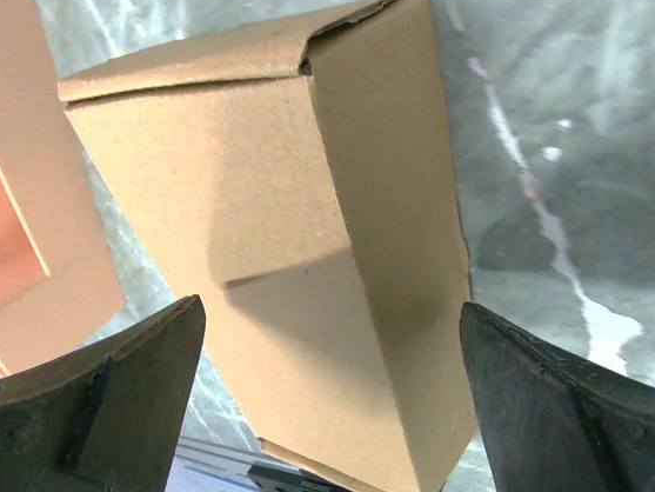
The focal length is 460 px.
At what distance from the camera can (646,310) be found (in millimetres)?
136

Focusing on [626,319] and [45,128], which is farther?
[45,128]

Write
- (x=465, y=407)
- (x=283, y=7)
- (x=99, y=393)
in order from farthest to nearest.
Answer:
(x=465, y=407) → (x=283, y=7) → (x=99, y=393)

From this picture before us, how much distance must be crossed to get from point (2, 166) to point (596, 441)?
0.258 m

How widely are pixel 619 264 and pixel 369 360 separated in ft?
0.257

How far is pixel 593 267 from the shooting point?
13.7 cm

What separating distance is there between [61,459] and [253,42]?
0.285ft

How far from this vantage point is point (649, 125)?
108 millimetres

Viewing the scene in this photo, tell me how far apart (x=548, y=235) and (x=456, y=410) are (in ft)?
0.268

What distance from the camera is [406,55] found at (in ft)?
0.366

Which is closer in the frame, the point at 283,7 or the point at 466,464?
the point at 283,7

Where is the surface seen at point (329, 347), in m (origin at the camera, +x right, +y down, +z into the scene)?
(0.001, 0.032, 0.143)

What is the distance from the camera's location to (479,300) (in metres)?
0.169

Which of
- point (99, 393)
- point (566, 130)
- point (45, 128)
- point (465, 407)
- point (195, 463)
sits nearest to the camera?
point (99, 393)

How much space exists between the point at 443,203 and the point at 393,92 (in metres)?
0.043

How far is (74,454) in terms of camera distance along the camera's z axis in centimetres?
7.8

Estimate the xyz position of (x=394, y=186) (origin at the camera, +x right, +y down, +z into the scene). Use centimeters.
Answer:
(1.7, -1.5, 11.8)

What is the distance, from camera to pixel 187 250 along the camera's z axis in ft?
0.498

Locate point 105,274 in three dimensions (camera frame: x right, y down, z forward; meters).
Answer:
(-0.154, 0.020, 0.319)

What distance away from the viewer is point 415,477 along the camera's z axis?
6.62 inches

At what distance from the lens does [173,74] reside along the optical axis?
0.107 m

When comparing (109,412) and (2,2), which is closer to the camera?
(109,412)

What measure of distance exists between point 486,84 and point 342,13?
1.76 inches
